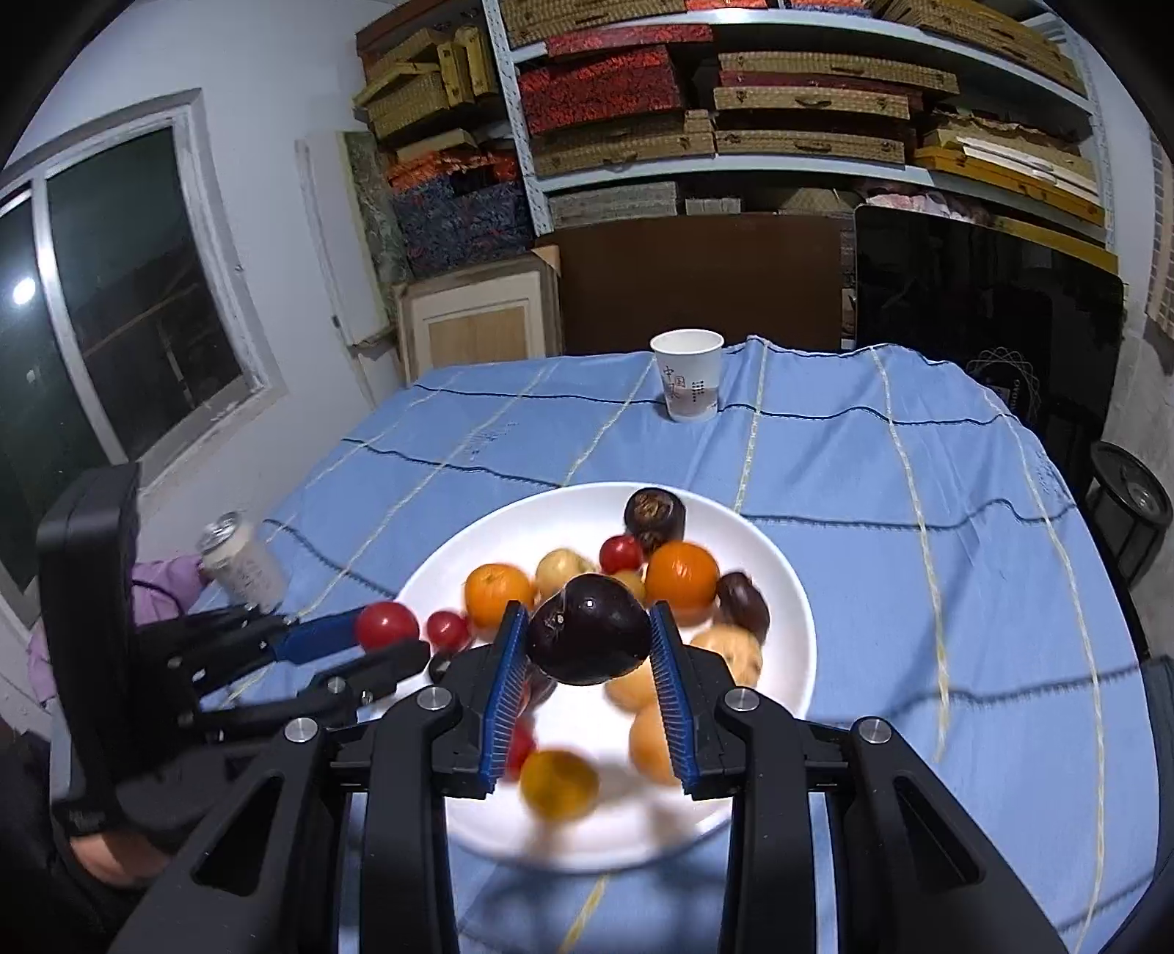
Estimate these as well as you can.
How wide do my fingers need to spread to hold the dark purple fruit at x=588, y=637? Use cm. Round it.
about 3 centimeters
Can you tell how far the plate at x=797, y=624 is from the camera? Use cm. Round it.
about 22 centimeters
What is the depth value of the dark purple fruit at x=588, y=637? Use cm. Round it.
about 11 centimeters
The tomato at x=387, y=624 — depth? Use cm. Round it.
about 17 centimeters
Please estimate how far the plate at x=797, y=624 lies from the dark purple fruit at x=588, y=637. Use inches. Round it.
about 6 inches
